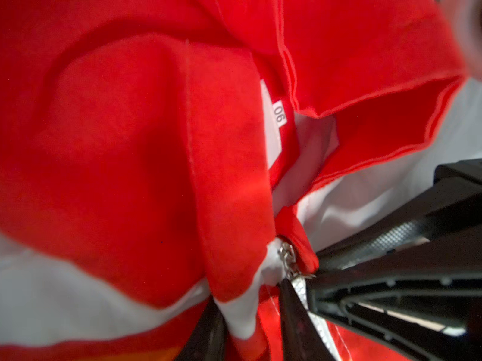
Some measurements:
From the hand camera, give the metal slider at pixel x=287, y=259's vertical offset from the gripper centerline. Up by 1.7 cm.
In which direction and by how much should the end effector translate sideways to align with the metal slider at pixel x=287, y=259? Right by 1.3 cm.
